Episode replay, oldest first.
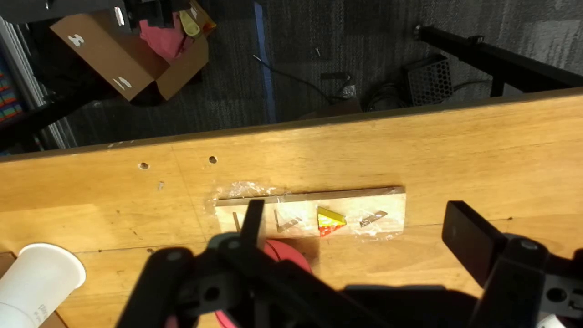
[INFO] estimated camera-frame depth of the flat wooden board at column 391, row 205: 37.3 centimeters
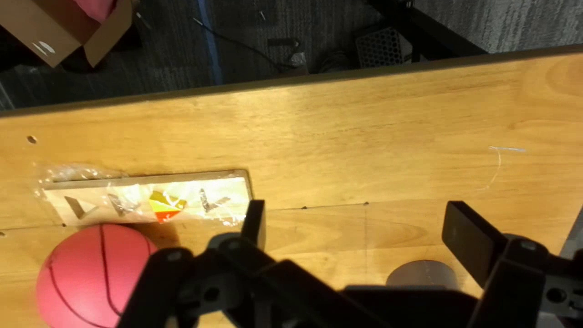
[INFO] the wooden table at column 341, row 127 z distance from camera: 31.5 centimeters
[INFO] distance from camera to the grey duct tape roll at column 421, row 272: 41.0 centimeters
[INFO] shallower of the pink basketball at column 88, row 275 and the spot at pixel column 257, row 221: the spot at pixel column 257, row 221
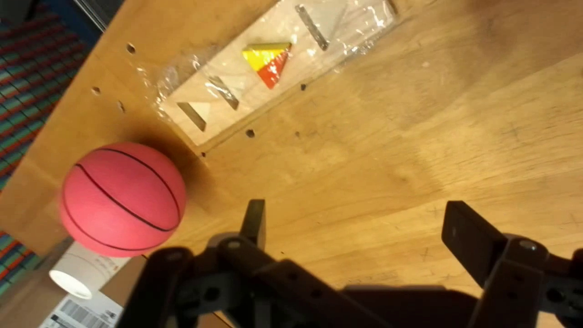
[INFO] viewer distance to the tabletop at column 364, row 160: 30.2 centimeters
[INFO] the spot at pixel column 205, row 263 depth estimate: 11.2 centimeters
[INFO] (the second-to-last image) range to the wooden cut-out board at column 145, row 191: 34.8 centimeters
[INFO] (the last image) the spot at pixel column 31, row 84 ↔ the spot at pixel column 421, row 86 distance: 123.9 centimeters
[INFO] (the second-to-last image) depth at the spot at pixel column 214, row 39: 112.9 centimeters
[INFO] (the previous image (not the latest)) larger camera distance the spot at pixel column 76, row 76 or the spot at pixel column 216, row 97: the spot at pixel column 76, row 76
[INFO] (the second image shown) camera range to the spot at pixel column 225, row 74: 120.0 centimeters
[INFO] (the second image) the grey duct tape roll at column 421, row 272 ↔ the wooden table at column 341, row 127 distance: 22.1 centimeters
